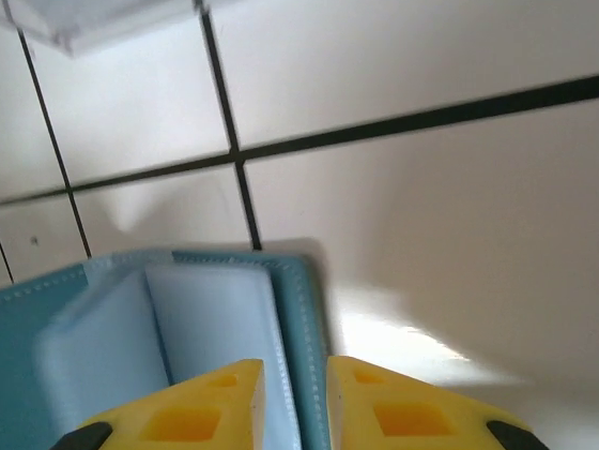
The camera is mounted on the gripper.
Query: Say the depth of the surface at 535,105. Measure in millimeters.
Result: 76 millimeters.
Query: What distance is the surface at 113,115 from the camera at in millimeters?
Result: 144 millimeters.
Query: Depth estimate for the surface at 63,200, please. Measure in millimeters.
Result: 181 millimeters.
Query: camera to the surface at 197,387 distance pls
Measure in millimeters.
Result: 75 millimeters.
Query: How distant is the surface at 63,200 from the surface at 105,297 in millimeters?
Result: 69 millimeters.
Query: Guess how far the surface at 571,254 is from the lens. Measure in millimeters.
Result: 79 millimeters.
Query: Checking: how far is the surface at 105,297 from my camera right now in millimeters?
Result: 137 millimeters.
Query: Estimate depth: the surface at 226,179. Measure in millimeters.
Result: 123 millimeters.
